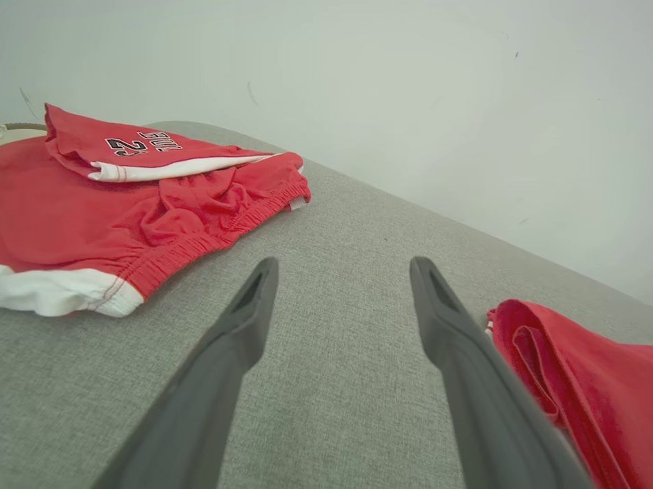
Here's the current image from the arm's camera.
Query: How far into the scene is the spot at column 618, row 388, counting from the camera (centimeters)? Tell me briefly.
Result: About 19.9 centimetres.
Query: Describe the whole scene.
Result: A gripper with two dark grey fingers is over a grey, fabric-like surface beside a pale wall. On the left lies a red garment with white trim, a gathered elastic edge and a printed number, and on the right is another piece of folded red cloth.
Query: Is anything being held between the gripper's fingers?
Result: No, the gap is empty.
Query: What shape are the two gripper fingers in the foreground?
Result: They are long and narrow with rounded tips.
